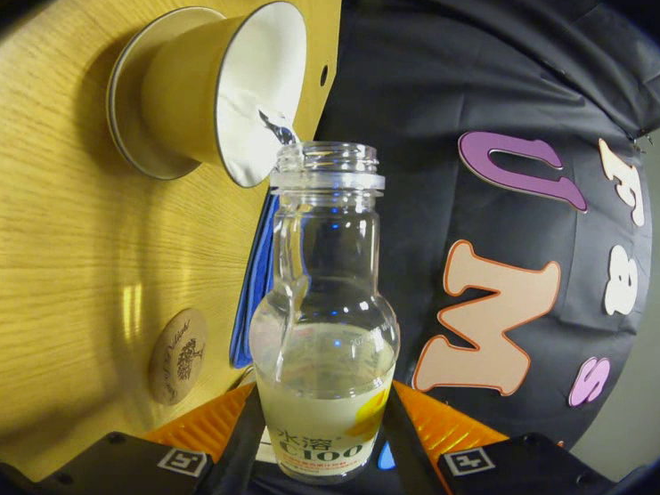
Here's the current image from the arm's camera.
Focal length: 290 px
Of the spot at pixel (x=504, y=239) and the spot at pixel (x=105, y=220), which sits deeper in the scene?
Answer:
the spot at pixel (x=504, y=239)
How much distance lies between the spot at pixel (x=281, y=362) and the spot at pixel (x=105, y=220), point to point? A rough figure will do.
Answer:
about 114 mm
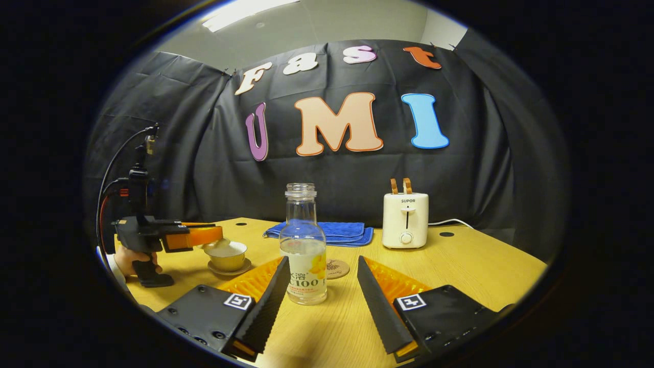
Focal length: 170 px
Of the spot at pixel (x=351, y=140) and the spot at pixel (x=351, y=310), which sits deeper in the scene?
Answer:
the spot at pixel (x=351, y=140)
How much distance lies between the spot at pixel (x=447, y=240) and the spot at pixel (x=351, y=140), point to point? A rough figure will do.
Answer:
about 529 mm
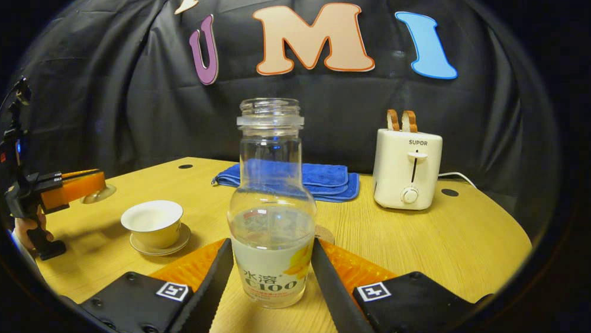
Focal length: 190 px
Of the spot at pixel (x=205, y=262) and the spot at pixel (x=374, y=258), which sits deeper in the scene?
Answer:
the spot at pixel (x=374, y=258)
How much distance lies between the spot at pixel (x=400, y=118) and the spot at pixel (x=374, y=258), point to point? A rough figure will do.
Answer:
about 426 mm
